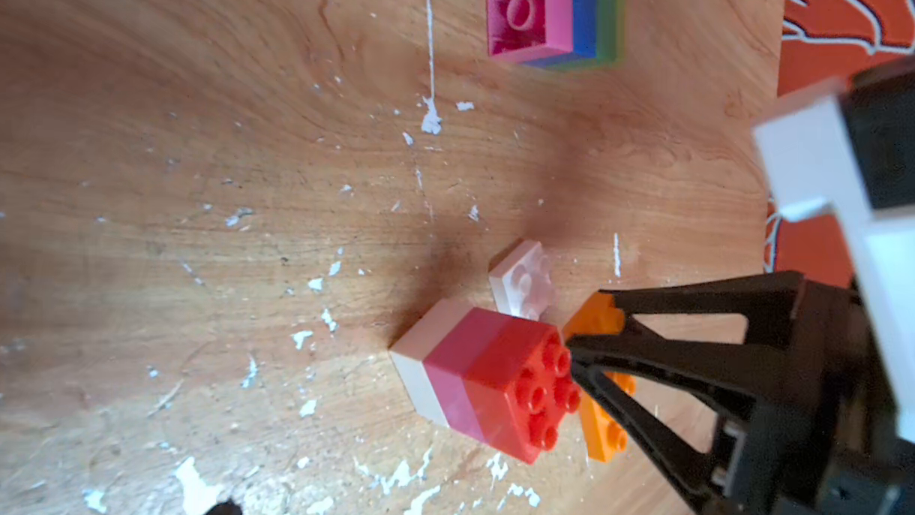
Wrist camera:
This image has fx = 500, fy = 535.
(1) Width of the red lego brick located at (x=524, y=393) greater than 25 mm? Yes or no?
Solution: yes
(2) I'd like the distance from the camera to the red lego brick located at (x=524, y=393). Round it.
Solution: 16 cm
